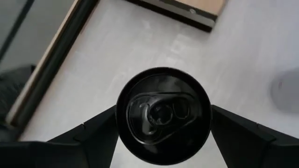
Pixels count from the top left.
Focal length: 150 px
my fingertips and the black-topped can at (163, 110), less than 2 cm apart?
yes
